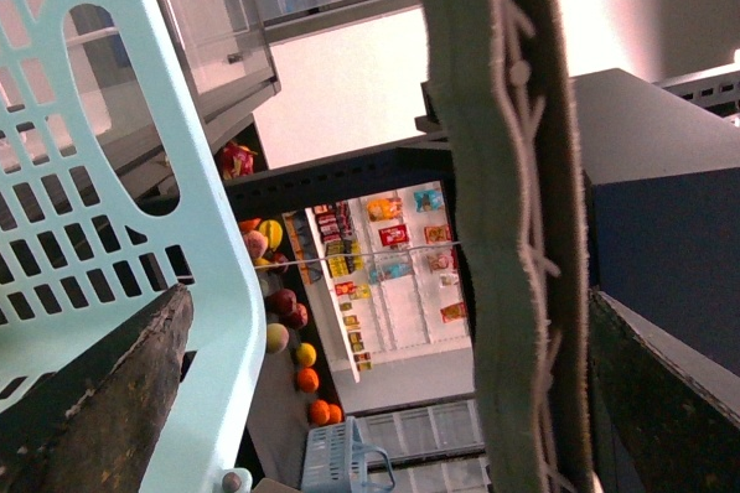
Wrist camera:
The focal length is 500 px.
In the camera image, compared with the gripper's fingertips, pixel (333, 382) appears lower.
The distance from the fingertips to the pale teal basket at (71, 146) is 24.2 cm.
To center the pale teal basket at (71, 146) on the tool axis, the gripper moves 16.1 cm to the left and 4.2 cm down.
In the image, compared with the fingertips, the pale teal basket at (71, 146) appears higher.
